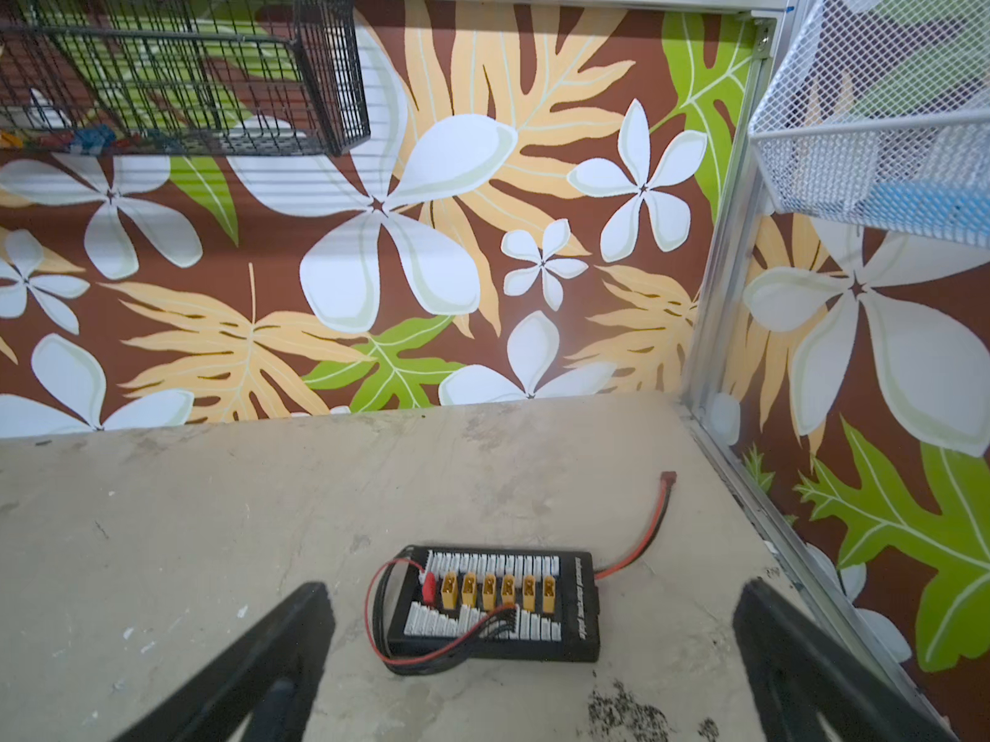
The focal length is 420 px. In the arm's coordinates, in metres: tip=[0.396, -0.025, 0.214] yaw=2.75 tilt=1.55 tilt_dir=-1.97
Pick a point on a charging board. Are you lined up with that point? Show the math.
Charging board: pixel (499, 598)
Spot straight below the gripper: below the image
Gap right in the image: about -0.022 m
Gap up in the image: about 0.127 m
Image right, in the arm's axes = (cos(yaw), sin(yaw)) = (cos(2.75), sin(2.75)) = (-0.924, 0.382)
Image up, in the arm's axes = (-sin(yaw), cos(yaw)) = (-0.382, -0.924)
Move = gap right * image right + gap up * image up = -0.022 * (-0.924, 0.382) + 0.127 * (-0.382, -0.924) = (-0.028, -0.126) m
New position = tip + move = (0.396, -0.025) + (-0.028, -0.126) = (0.368, -0.151) m
Length of the move = sqrt((-0.028)^2 + (-0.126)^2) = 0.129 m
Lined up (within 0.02 m)? 0.129 >= 0.02, so no
